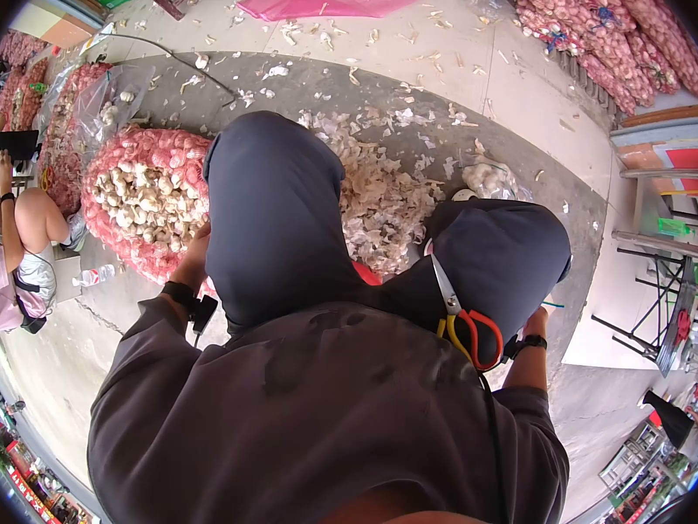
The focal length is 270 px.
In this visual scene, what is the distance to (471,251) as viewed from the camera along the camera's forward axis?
14.62 inches

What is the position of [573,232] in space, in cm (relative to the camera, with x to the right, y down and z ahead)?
(93.5, -12.2, 82.5)

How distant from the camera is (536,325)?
0.505 metres

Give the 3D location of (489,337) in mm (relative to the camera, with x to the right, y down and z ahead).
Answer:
(204, 110, 341)

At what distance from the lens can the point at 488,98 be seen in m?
0.732

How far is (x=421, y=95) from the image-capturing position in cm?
74.2

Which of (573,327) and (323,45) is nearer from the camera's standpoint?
(323,45)

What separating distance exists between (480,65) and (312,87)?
624mm

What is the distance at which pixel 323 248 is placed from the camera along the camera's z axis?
0.381 metres

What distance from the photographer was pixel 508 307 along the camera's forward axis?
13.25 inches

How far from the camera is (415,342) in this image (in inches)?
10.23

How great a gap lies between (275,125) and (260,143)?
0.034m

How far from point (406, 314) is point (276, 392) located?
0.922 feet

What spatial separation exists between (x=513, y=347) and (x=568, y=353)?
897mm

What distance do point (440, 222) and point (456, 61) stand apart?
62.1cm

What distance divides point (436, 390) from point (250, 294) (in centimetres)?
26.0

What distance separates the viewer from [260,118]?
11.67 inches

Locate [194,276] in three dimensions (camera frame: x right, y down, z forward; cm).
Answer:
(-26.5, 2.6, 40.8)

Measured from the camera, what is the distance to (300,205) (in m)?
0.334
